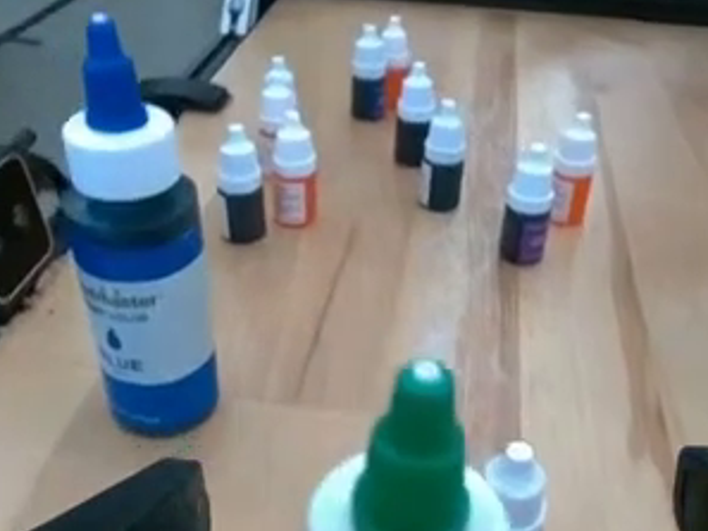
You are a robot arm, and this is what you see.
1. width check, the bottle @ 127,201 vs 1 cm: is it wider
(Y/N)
Y
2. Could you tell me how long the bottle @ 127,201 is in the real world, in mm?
118 mm
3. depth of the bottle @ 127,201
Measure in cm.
19 cm
